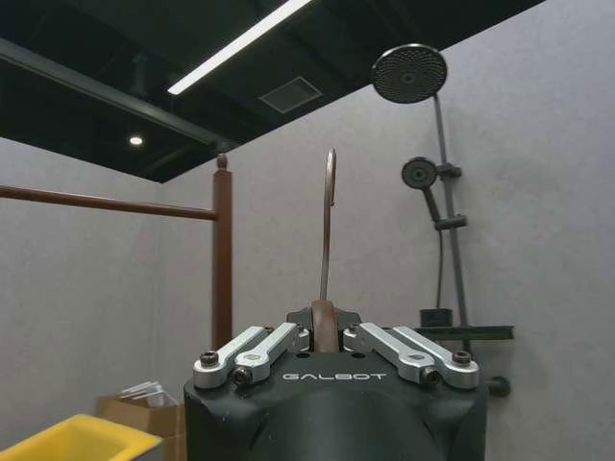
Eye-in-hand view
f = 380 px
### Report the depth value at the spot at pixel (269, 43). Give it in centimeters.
361.8

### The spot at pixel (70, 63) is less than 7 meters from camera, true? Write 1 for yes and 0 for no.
1

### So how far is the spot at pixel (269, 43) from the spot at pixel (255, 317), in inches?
111.7

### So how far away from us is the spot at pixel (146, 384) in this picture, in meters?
2.304

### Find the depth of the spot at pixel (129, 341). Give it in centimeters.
238.9

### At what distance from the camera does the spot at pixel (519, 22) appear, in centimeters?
128.6

